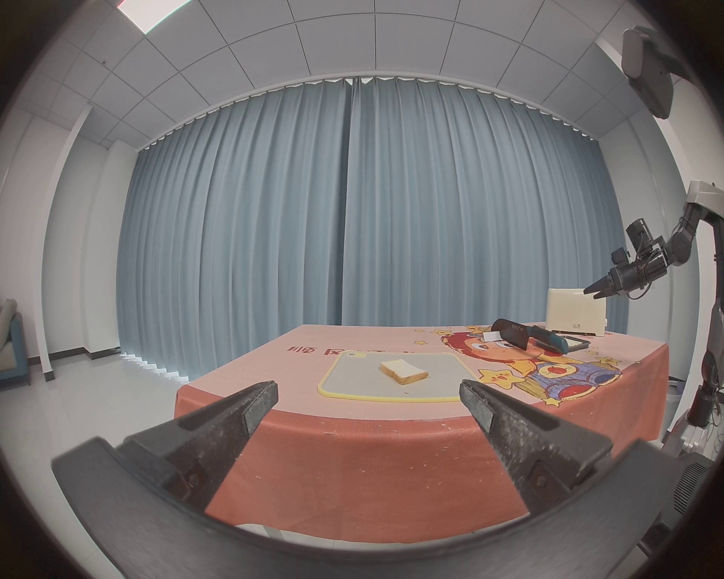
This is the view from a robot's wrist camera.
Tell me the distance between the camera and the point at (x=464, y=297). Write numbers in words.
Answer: One hundred nineteen centimetres.
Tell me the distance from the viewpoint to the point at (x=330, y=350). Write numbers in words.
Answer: Forty-six centimetres.
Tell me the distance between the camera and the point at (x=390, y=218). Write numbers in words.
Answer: One hundred twenty-eight centimetres.
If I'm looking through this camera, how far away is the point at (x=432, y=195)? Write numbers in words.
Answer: One hundred twenty-two centimetres.
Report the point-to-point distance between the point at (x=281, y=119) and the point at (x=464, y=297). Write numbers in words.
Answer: Two hundred eight centimetres.
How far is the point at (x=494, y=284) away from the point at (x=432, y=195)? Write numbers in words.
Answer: Seventy-five centimetres.
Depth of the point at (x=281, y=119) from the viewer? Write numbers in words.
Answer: One hundred thirty-one centimetres.
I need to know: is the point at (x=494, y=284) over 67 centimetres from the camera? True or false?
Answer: True.
